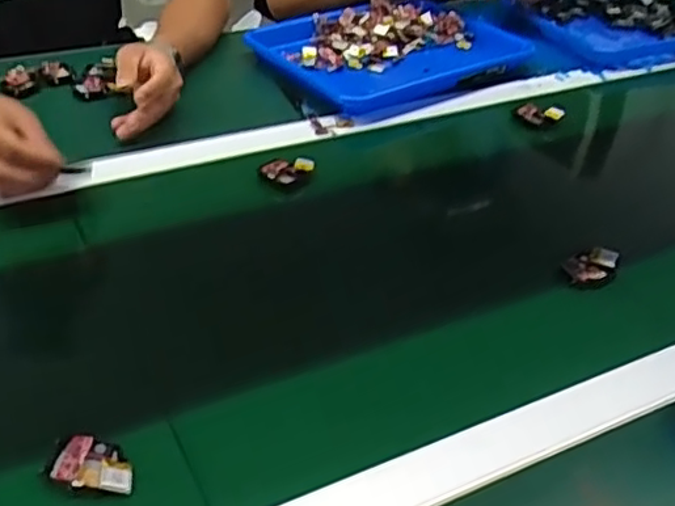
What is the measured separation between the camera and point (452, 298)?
4.895ft

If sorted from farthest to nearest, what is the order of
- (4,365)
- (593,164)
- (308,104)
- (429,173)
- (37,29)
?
(593,164)
(429,173)
(4,365)
(37,29)
(308,104)

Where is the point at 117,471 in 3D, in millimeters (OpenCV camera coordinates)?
(-136, 135, 452)

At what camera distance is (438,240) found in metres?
1.469

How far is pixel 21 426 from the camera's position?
129.9cm

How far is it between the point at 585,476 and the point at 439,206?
97.9 cm

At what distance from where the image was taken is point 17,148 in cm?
62.5

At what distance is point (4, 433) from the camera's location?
50.61 inches

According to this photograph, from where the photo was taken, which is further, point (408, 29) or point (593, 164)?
point (593, 164)

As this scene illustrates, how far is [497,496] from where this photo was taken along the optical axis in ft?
1.561

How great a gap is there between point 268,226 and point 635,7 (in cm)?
73.1

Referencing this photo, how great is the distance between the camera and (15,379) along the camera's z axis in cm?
128.3

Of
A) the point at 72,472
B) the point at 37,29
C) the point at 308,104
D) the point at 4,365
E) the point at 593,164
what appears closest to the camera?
the point at 72,472

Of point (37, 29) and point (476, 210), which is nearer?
point (37, 29)

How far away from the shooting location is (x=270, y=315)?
1.485 metres

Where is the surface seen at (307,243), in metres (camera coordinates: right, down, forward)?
(-0.059, -0.019, 1.452)

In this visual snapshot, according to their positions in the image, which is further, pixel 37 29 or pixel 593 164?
pixel 593 164

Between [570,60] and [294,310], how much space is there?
71.1cm

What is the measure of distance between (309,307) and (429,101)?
68.3 cm

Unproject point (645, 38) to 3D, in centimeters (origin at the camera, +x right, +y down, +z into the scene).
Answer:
(44.7, -31.2, 110.4)

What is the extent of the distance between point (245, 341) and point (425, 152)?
0.518m

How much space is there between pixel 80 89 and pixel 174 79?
0.142 meters

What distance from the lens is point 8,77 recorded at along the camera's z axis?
848 millimetres
